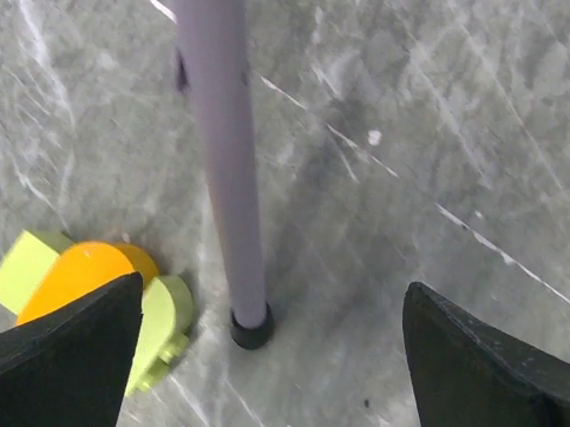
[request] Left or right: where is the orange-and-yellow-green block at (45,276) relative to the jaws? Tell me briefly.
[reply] Left.
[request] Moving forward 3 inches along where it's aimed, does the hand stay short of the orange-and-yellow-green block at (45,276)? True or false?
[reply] False.
